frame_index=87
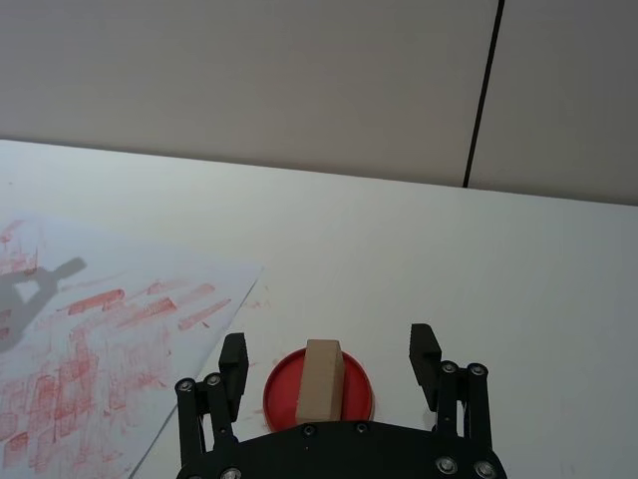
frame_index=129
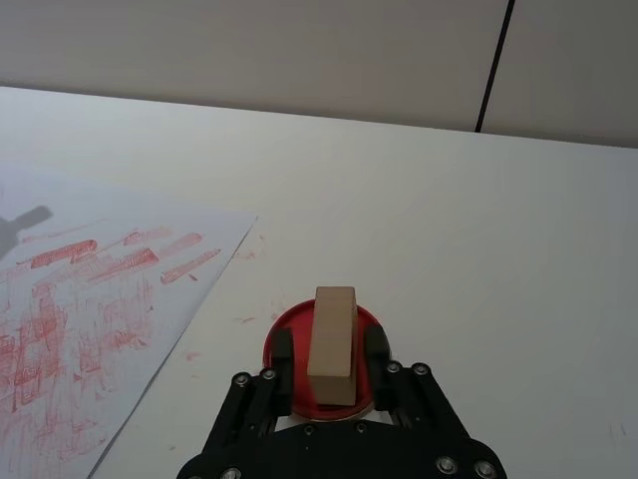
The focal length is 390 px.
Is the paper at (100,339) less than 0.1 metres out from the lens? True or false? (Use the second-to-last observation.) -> False.
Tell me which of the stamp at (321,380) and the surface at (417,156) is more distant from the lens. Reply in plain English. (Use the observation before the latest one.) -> Probably the surface at (417,156).
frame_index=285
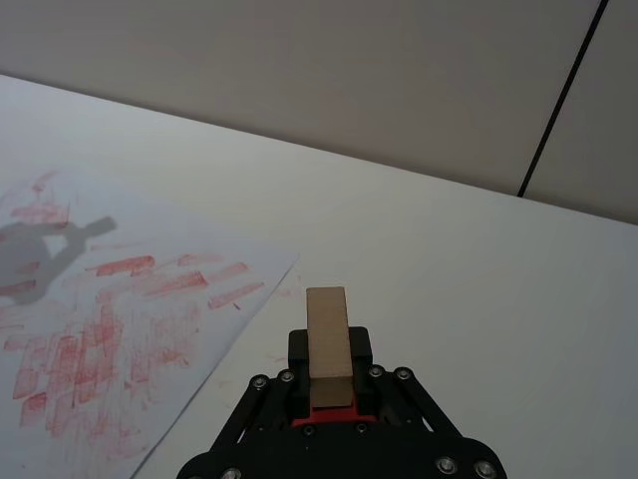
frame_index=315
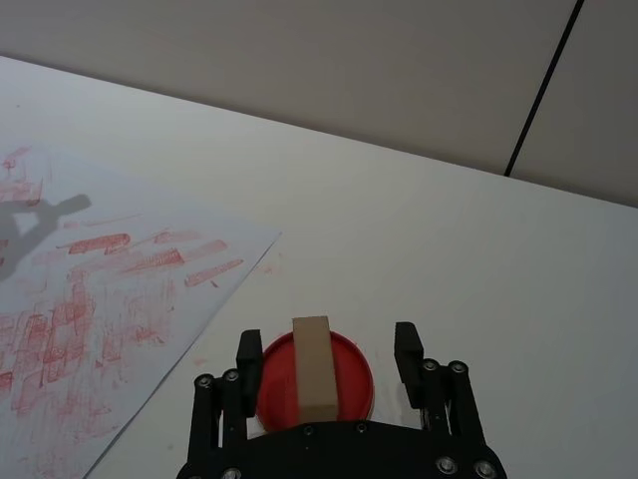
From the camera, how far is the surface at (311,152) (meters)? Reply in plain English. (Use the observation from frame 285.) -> Looks like 0.403 metres.
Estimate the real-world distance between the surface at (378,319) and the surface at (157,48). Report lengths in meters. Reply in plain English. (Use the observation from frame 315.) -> roughly 0.366 metres
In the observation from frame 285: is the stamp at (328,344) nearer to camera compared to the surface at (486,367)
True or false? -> True.
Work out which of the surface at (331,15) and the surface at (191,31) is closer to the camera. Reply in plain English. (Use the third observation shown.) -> It's the surface at (331,15).
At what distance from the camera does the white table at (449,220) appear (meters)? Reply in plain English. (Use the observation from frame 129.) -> Estimated at 0.275 metres.
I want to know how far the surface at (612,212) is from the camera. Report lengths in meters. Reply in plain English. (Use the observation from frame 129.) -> The surface at (612,212) sits about 0.271 metres away.
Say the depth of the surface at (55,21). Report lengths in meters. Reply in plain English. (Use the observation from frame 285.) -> Roughly 0.450 metres.
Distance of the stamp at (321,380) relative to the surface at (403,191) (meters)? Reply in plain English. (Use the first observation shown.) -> Somewhere around 0.233 metres.
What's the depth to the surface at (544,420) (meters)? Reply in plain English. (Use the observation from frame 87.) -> 0.218 metres or so.
